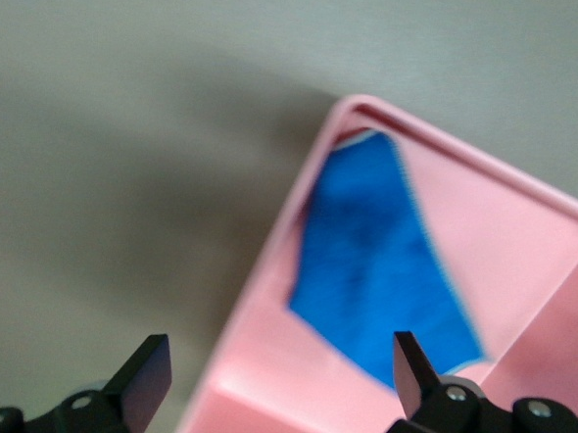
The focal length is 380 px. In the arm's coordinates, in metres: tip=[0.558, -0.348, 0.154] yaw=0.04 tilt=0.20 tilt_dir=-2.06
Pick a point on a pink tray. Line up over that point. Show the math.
Pink tray: at (528, 256)
Going straight down, the gripper lands at: (311, 222)
Gap right in the picture ~ 0.175 m
Gap up in the picture ~ -0.029 m
Picture right, in the arm's axes = (cos(yaw), sin(yaw)) = (cos(0.04), sin(0.04)) = (0.999, 0.040)
Picture up, in the arm's axes = (-sin(yaw), cos(yaw)) = (-0.040, 0.999)
Move = gap right * picture right + gap up * picture up = 0.175 * (0.999, 0.040) + (-0.029) * (-0.040, 0.999) = (0.176, -0.022) m
Target = tip + move = (0.558, -0.348) + (0.176, -0.022) = (0.734, -0.370) m
Length of the move = sqrt(0.176**2 + (-0.022)**2) = 0.177 m
Lined up before the move (within 0.02 m)? 0.177 >= 0.02, so no
